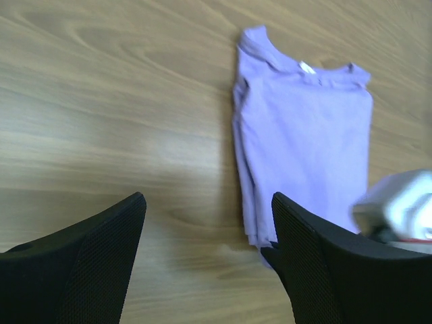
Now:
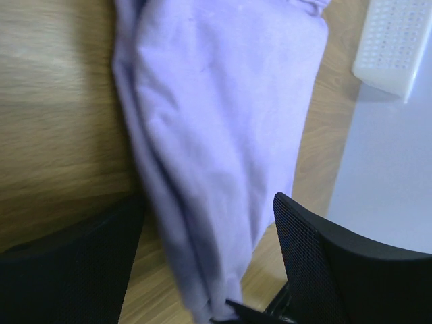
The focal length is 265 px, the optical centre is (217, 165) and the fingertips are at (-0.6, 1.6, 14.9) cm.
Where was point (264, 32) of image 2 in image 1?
[306, 103]
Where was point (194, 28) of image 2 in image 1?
[265, 104]
